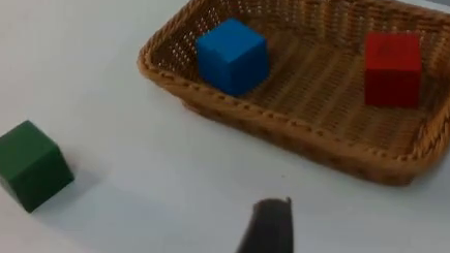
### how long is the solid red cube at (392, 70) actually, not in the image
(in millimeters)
Roughly 67 millimeters at its longest.

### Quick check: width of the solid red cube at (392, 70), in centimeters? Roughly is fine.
Best guess: 5 centimeters.

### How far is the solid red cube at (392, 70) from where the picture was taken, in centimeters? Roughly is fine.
56 centimeters.

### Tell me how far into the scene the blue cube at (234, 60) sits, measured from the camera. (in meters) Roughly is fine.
Close to 0.58 meters.

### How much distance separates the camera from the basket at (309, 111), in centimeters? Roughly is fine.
I'd say 60 centimeters.

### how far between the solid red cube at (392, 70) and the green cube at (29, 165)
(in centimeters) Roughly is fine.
32 centimeters

